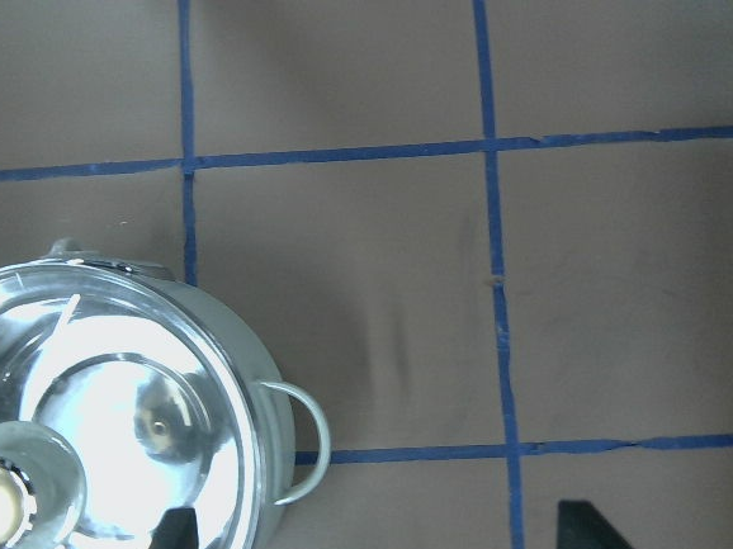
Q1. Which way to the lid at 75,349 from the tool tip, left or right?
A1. Left

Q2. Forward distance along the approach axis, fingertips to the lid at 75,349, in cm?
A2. ~25.3cm

